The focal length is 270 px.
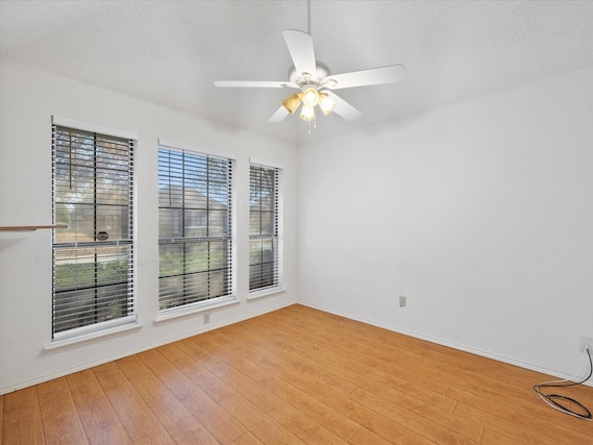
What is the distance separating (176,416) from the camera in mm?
1919

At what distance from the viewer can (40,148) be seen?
2.37m

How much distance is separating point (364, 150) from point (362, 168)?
9.3 inches

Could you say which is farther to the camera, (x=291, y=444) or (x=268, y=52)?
(x=268, y=52)

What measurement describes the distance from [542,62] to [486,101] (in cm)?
52

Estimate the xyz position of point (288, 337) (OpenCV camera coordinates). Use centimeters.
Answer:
(-9, 133, 318)

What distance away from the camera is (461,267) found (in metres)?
2.82

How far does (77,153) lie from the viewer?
2.61m

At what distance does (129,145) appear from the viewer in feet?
9.52

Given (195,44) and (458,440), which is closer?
(458,440)

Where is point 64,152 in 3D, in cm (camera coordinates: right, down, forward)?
(-206, -62, 255)

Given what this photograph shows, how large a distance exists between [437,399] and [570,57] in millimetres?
2874

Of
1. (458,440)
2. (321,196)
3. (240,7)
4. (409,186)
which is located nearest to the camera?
(458,440)

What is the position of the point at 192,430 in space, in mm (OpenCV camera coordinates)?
(-658, 1331, 1783)

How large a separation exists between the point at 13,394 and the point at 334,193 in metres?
3.70

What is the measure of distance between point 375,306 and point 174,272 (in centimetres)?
251

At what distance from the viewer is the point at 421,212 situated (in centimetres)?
312

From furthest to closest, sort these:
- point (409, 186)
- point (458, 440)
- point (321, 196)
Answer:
point (321, 196) → point (409, 186) → point (458, 440)

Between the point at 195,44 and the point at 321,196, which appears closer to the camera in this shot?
the point at 195,44

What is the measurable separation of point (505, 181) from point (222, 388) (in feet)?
10.3

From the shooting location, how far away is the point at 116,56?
2.32 meters

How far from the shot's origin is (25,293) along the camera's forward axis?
90.5 inches

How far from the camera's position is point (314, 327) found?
3458 millimetres
